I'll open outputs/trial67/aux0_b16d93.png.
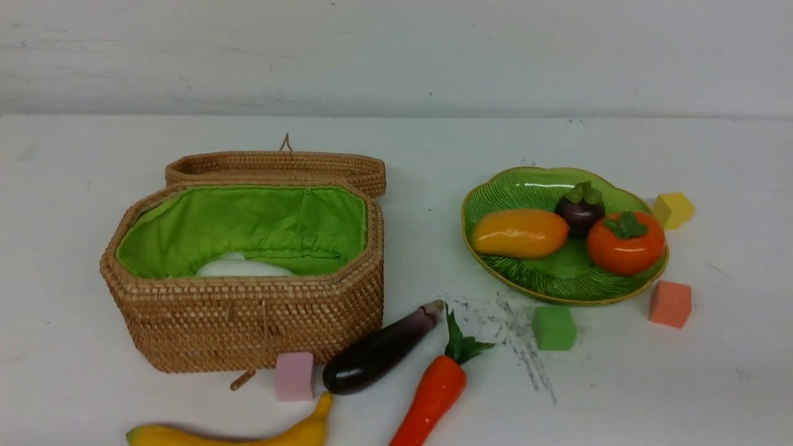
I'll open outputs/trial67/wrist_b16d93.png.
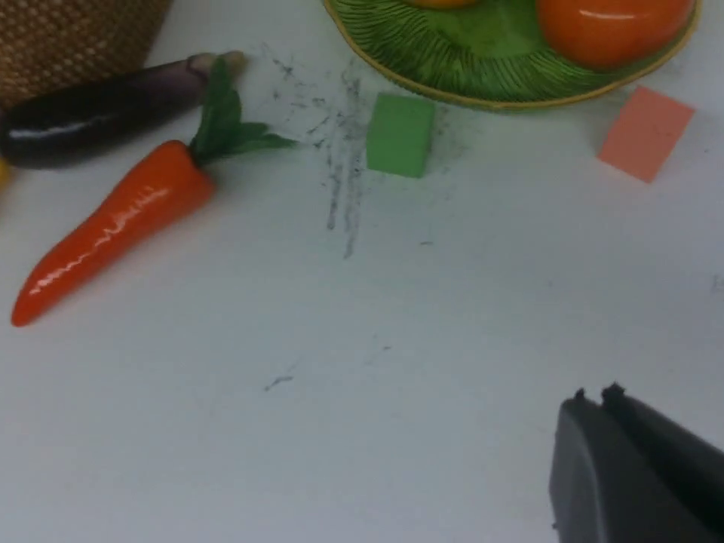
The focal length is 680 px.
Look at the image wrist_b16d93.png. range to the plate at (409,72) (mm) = 459
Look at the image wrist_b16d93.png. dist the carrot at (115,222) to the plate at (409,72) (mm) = 214
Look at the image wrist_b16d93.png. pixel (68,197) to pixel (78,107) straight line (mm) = 59
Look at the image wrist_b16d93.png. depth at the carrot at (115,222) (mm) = 392
